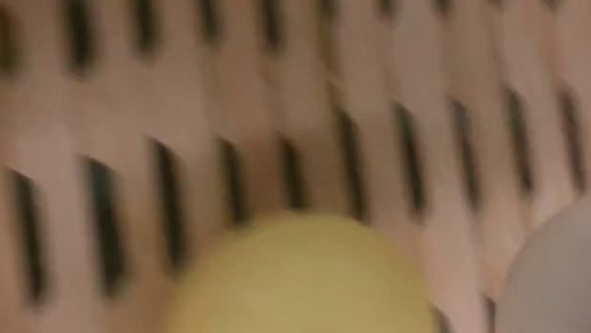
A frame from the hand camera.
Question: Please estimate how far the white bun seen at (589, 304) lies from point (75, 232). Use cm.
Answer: 12.0 cm.

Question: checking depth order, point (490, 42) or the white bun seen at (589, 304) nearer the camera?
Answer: The white bun seen at (589, 304).

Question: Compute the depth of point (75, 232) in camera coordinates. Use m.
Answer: 0.197 m.

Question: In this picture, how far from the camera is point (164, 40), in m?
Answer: 0.204 m.

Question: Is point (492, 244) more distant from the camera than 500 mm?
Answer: No.

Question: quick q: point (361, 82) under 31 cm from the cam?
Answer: Yes.

